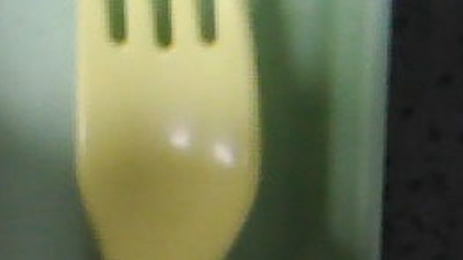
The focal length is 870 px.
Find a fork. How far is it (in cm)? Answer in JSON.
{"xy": [166, 144], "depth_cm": 11.1}
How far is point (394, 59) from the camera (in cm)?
12.5
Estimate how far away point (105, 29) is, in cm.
11.3
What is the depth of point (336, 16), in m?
0.12
